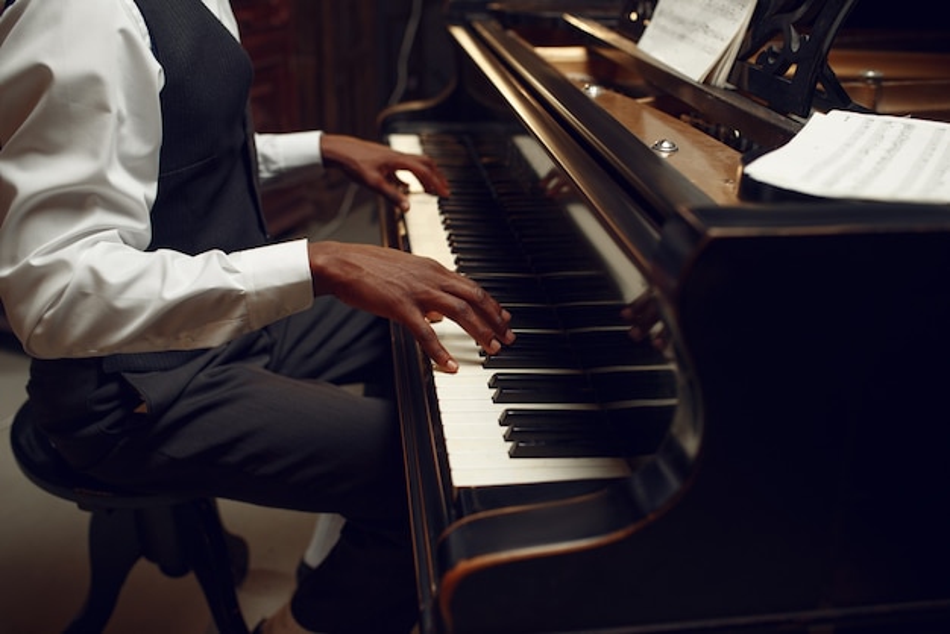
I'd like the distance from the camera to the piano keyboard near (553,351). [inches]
About 60.4 in.

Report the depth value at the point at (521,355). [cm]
About 152.1 cm.

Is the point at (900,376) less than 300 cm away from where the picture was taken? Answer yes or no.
yes

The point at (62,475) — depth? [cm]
About 169.7 cm.

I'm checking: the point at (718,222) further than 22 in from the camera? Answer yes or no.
yes

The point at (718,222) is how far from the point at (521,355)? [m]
Approximately 0.433 m.

